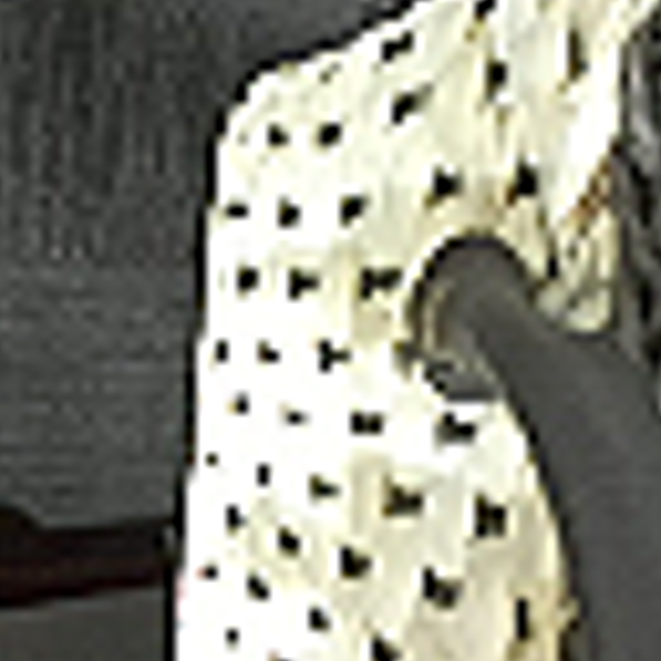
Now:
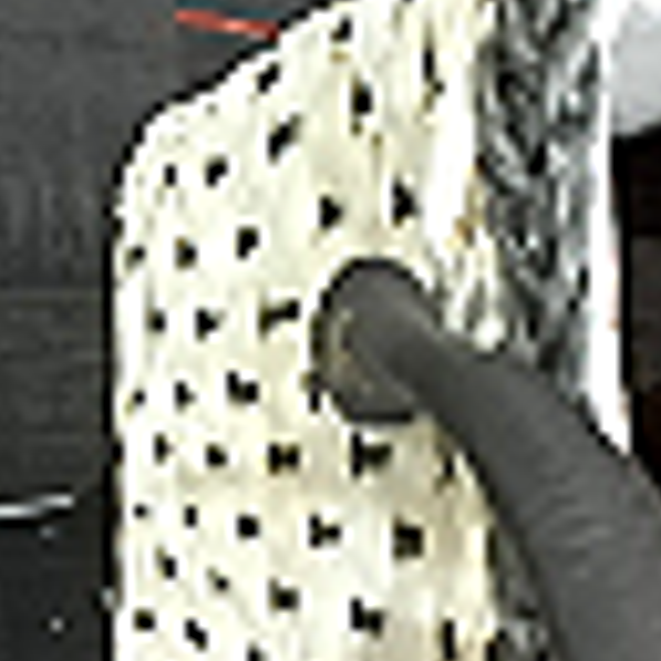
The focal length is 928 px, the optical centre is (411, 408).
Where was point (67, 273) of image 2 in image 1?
[184, 253]
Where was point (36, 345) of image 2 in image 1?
[132, 347]
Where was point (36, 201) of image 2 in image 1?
[158, 150]
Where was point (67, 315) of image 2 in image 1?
[176, 309]
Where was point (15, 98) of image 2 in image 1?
out of view
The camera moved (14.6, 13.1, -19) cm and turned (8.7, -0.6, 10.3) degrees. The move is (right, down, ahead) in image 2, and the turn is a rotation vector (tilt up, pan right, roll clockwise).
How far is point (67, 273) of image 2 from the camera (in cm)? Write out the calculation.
In image 1: (184, 253)
Lens distortion: small
With the camera's turn undone = (184, 253) rotated by (-8.7, 0.6, -10.3) degrees = (185, 436)
Shift in y = 436 - 273 = 163 px
Pixels from centre = 436 - 408 = 28 px
Depth = (focal length * move down - pixels from centre * move ahead) / shift = (928 * 13.1 - 28 * (-19)) / 163 = (12156.8 - (-532)) / 163 = 12688.8 / 163 = 77.8 cm
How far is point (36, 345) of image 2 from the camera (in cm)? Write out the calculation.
In image 1: (132, 347)
Lens distortion: small
With the camera's turn undone = (132, 347) rotated by (-8.7, 0.6, -10.3) degrees = (147, 538)
Shift in y = 538 - 345 = 193 px
Pixels from centre = 538 - 408 = 130 px
Depth = (focal length * move down - pixels from centre * move ahead) / shift = (928 * 13.1 - 130 * (-19)) / 193 = (12156.8 - (-2470)) / 193 = 14626.8 / 193 = 75.8 cm
